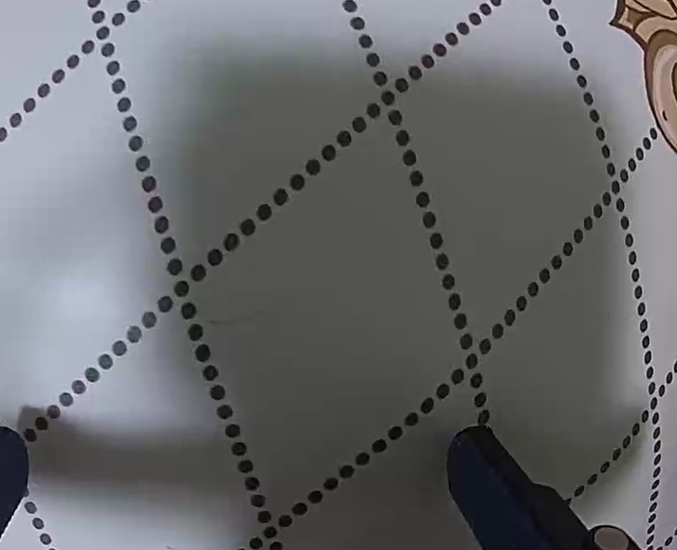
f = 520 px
Relative to the camera, is the point at column 7, row 56 farther off than the point at column 630, row 444?
No
Say the depth of the point at column 652, row 142. In inches, please. Round it. Reply in plain English.
Somewhere near 7 inches.
Please compute the straight-line distance between the point at column 496, row 263 and the point at column 170, row 23. In inches, please. Round it. Reply in plain English.
It comes to 5 inches.
depth of the point at column 496, row 263
In inches, please. Round it. Reply in plain English.
The depth is 7 inches.
From the camera, how far is the point at column 472, row 318 in inches? Round it. Reply in plain English.
About 7 inches from the camera.
Please report the distance between the lens and the point at column 299, row 488. In inches, please. Round it. Reply in plain English.
That's 7 inches.
What's the distance from my viewpoint to the point at column 170, row 23 in inches? Round it. Reply in plain English.
The point at column 170, row 23 sits about 6 inches away.
In the actual world, the point at column 652, row 142 is how far from the point at column 630, row 444 in inches? Round it. Reply in plain English.
5 inches or so.
